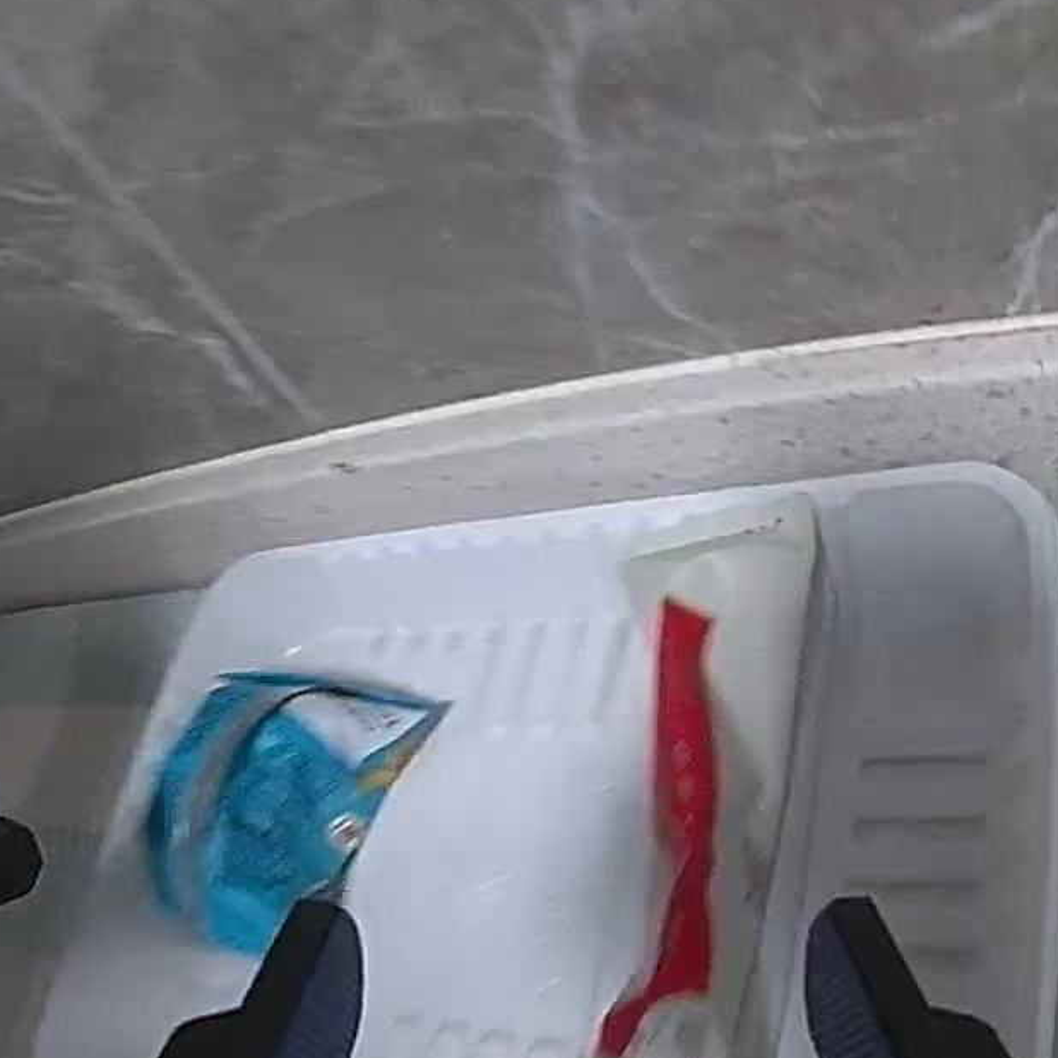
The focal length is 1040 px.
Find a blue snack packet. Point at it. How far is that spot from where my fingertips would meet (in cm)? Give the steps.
Where the fingertips would meet: at (587, 933), depth ≈ 12.9 cm
Blue snack packet: at (269, 796), depth ≈ 27.3 cm
Ahead = object depth − fingertip depth = 27.3 − 12.9 = 14.4 cm
Right of the fingertips ≈ -8.5 cm
Down from the fingertips ≈ 0.4 cm
Distance = √(ahead² + right² + down²) = √(14.4² + (-8.5)² + 0.4²) = 16.7 cm
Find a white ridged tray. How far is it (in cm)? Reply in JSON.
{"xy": [971, 702], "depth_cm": 23.5}
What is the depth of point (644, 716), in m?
0.28
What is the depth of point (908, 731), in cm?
24.1
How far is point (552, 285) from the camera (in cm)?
25.1
